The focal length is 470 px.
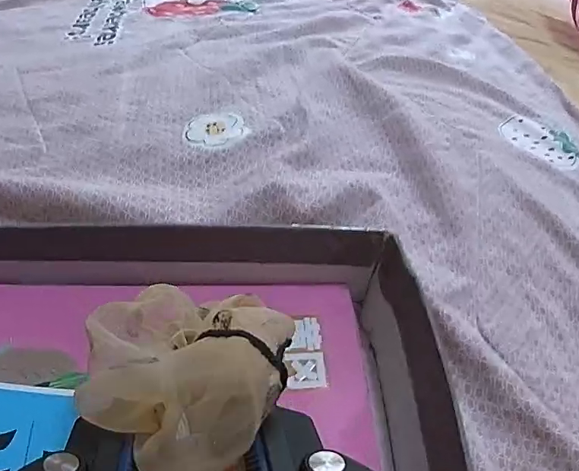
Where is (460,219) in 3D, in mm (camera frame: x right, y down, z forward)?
(89, -9, 229)

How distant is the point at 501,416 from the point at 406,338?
0.05m

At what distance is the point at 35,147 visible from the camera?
0.23 meters

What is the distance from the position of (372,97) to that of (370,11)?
0.791 feet

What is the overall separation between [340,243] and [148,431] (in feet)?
0.36

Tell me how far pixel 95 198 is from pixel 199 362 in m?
0.14

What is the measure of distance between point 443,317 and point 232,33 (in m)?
0.30

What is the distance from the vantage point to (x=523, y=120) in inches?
12.86

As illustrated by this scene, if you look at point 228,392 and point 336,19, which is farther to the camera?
point 336,19

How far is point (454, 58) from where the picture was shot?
389 mm

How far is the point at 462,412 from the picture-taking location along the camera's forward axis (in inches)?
6.25

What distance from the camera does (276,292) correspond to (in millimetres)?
182

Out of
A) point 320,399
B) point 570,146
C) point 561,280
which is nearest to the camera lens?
point 320,399

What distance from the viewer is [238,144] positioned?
24.7 centimetres

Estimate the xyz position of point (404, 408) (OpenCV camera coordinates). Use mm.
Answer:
(41, 57, 147)

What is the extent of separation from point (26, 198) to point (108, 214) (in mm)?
43

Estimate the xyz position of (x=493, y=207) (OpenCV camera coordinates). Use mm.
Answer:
(114, -16, 241)

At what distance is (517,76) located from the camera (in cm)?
39.2

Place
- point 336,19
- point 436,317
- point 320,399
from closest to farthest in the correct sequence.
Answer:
point 320,399, point 436,317, point 336,19

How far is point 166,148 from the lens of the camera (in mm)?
240

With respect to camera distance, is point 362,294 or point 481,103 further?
point 481,103

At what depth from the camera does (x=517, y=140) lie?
301 millimetres

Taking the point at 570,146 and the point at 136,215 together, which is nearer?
the point at 136,215
